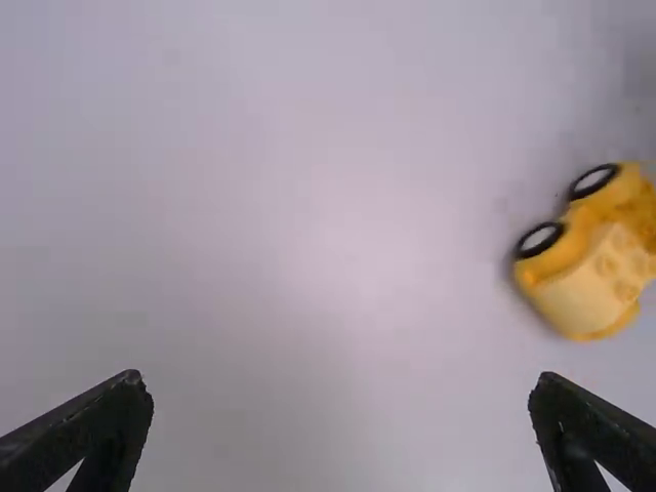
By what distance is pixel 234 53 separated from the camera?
0.199 m

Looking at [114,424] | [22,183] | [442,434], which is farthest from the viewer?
[442,434]

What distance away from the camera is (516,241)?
0.223m

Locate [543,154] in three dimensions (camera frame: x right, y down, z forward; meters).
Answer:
(0.119, -0.055, 0.229)

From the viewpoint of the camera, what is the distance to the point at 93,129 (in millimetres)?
184

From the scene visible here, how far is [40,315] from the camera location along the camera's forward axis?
0.176 meters

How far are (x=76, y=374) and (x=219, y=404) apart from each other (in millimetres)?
65

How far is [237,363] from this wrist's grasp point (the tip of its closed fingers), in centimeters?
10.9

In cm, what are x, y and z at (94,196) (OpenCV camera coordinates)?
(-11.1, -2.5, 18.3)

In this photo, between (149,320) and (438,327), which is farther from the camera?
(438,327)

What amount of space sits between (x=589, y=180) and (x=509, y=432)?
148mm

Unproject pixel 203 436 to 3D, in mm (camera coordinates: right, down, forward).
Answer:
(-62, 87, 186)

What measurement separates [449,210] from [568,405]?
146mm

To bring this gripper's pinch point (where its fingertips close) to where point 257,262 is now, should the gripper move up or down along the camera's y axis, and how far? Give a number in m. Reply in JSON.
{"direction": "up", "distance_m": 0.028}

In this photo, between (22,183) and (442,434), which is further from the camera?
(442,434)

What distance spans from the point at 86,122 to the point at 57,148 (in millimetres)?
17

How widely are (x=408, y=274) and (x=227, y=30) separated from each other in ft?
0.505

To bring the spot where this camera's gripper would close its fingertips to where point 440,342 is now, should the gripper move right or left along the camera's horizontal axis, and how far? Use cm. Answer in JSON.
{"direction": "right", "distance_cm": 5.4}

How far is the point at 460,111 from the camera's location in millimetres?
221

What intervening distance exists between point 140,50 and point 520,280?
223 mm

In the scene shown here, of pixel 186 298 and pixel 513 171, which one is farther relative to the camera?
pixel 513 171

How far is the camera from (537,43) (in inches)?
9.15

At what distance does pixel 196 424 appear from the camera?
0.186 m

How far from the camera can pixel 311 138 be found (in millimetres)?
204

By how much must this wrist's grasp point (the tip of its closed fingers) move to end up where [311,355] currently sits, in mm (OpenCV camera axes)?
(-13, 17, 103)

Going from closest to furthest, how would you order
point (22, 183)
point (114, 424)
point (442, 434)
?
point (114, 424) → point (22, 183) → point (442, 434)

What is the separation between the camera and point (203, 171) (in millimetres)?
193
